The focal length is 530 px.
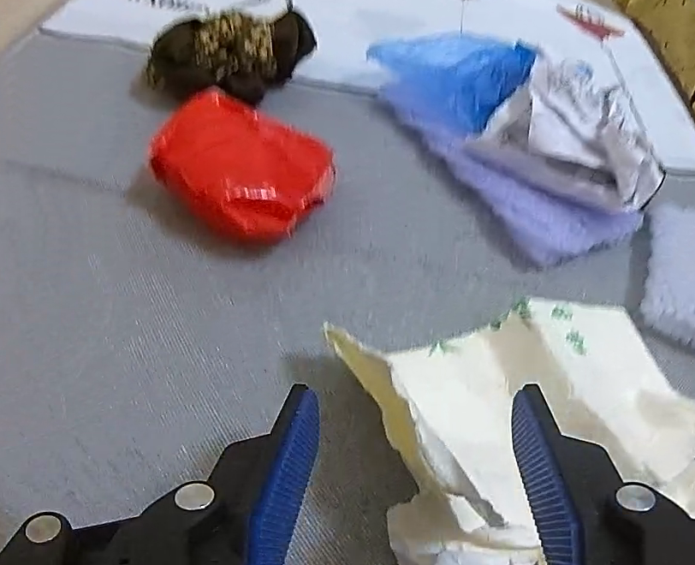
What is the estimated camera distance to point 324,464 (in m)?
0.151

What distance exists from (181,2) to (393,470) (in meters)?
0.352

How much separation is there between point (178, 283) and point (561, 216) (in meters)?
0.164

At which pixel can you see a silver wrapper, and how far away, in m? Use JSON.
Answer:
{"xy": [572, 135], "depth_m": 0.222}

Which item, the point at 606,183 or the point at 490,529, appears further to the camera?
the point at 606,183

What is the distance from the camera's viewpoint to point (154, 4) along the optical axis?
1.077 ft

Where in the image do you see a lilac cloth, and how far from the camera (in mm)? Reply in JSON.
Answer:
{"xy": [537, 212], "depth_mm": 219}

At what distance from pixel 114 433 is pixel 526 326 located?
5.52 inches

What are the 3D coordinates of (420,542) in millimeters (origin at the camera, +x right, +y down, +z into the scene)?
(18, 70, 129)

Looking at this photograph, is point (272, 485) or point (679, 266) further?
point (679, 266)

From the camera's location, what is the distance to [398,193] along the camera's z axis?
234 millimetres

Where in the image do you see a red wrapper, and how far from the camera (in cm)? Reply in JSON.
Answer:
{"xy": [242, 174], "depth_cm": 19.0}

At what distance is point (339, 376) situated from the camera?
0.171 m

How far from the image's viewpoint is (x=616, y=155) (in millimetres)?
213

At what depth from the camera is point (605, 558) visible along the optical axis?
63 millimetres

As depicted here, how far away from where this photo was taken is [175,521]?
7.4 cm

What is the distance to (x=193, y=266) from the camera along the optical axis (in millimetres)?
191

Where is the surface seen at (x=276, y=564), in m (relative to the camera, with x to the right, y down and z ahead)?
(-0.013, 0.047, 0.080)

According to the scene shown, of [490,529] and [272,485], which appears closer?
[272,485]

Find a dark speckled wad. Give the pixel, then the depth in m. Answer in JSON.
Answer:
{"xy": [229, 50], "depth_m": 0.248}

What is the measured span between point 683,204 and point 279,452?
0.891ft

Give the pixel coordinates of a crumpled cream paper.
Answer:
(503, 392)
